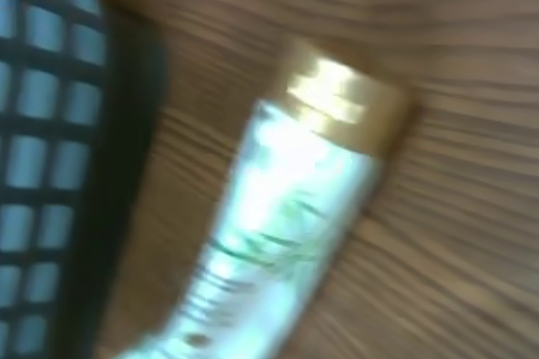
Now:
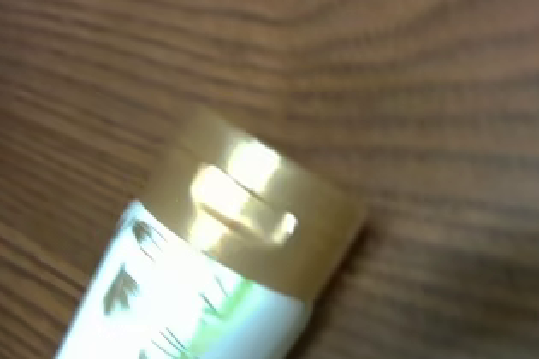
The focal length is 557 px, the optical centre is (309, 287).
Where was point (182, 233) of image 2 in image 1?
[294, 119]
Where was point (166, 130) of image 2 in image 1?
[290, 40]
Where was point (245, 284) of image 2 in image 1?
[331, 147]
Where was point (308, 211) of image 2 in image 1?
[367, 99]
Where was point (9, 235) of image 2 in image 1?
[194, 122]
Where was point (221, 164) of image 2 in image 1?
[313, 76]
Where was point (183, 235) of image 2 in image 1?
[295, 120]
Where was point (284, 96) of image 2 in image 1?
[367, 10]
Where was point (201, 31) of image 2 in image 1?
out of view
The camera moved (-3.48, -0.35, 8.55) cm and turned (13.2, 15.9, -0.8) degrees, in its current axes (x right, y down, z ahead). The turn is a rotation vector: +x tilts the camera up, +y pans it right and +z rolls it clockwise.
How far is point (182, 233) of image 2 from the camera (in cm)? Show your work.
Match in image 1: (294, 119)
Lens distortion: small
Corrected for the turn = (294, 119) rotated by (-13.2, -15.9, 0.8) degrees = (139, 247)
Disparity in x = 139 − 182 = -43 px
Pixels from centre = 139 − 309 = -170 px
Depth = (focal length × move right − pixels from centre × move ahead) ÷ disparity = (557 × (-3.48) − (-170) × 8.55) ÷ (-43) = (-1938.36 − (-1453.5)) ÷ (-43) = -484.86 ÷ (-43) = 11.3 cm
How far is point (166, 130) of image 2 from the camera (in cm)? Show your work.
Match in image 1: (290, 40)
Lens distortion: small
Corrected for the turn = (290, 40) rotated by (-13.2, -15.9, 0.8) degrees = (139, 173)
Disparity in y = 173 − 130 = 43 px
Pixels from centre = 173 − 287 = -114 px
Depth = (focal length × move down − pixels from centre × move ahead) ÷ disparity = (557 × (-0.35) − (-114) × 8.55) ÷ 43 = (-194.95 − (-974.7)) ÷ 43 = 779.75 ÷ 43 = 18.1 cm
